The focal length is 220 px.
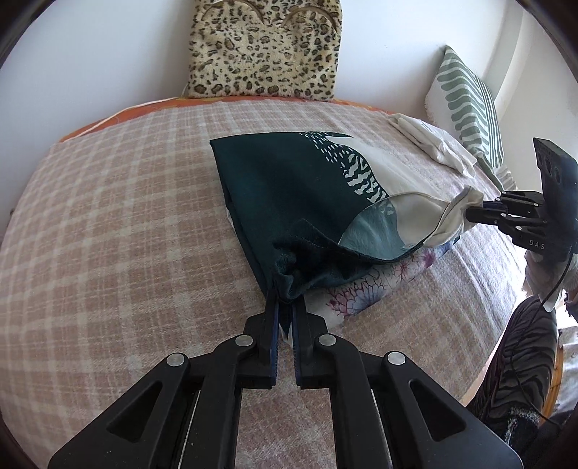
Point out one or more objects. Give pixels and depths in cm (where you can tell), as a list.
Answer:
- green-and-white striped pillow [470,105]
- floral fabric [365,289]: 15.2 cm
- cloth [289,188]: 18.5 cm
- leopard-print cushion [264,47]
- bed [108,217]: 17.6 cm

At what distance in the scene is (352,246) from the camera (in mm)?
163

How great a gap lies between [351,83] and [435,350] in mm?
740

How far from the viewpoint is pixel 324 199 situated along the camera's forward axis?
0.586ft

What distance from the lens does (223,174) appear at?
7.57 inches

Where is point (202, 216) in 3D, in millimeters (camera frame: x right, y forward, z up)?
(-74, 191, 20)

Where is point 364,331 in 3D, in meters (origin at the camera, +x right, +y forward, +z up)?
(0.061, 0.151, -0.070)

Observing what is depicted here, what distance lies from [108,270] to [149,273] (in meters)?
0.043

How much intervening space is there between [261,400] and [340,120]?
471mm

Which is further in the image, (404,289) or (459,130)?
(459,130)

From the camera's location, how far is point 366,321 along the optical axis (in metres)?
0.157

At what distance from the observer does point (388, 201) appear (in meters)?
0.189

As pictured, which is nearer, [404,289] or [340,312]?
[340,312]

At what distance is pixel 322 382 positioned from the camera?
6.5 centimetres

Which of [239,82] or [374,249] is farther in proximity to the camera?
[239,82]

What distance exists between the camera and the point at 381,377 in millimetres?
60

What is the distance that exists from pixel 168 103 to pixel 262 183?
1.265 ft

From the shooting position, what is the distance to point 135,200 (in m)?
0.192
